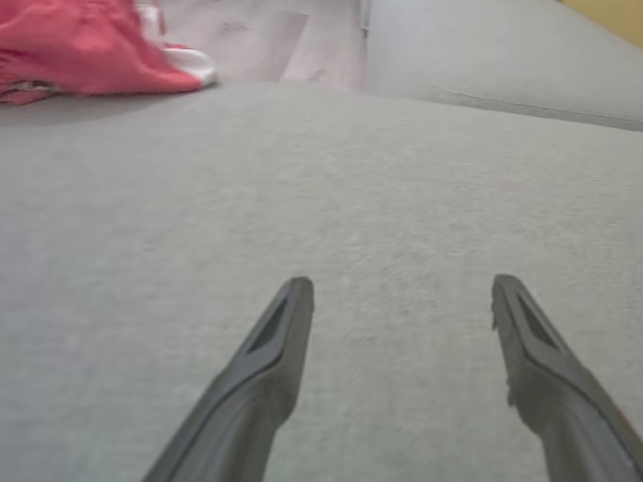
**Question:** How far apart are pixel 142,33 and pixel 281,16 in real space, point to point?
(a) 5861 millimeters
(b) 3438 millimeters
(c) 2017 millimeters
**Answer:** (c) 2017 millimeters

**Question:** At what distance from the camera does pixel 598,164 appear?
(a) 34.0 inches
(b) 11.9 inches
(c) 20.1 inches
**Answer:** (b) 11.9 inches

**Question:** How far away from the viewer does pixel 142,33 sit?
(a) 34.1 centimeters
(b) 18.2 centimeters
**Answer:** (a) 34.1 centimeters

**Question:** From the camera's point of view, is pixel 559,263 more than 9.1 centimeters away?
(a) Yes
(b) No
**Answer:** (a) Yes

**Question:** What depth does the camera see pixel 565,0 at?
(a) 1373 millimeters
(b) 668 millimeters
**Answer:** (a) 1373 millimeters

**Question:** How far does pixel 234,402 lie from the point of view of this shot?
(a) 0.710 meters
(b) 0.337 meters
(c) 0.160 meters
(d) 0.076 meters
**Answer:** (d) 0.076 meters

